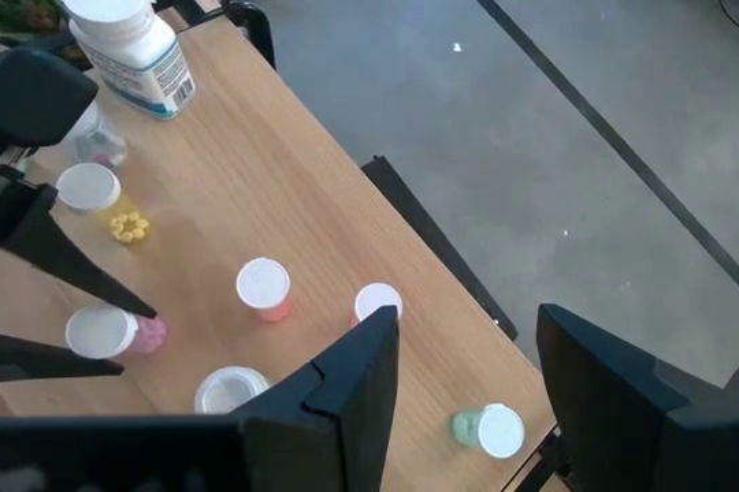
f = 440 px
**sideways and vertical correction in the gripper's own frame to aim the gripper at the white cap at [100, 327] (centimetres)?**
Left 17.3 cm, down 5.6 cm

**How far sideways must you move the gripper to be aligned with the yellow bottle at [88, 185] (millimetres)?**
Left 189 mm

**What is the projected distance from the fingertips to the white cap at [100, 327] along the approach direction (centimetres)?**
9.0 cm

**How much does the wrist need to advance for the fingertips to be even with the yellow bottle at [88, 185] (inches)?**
5.0 in

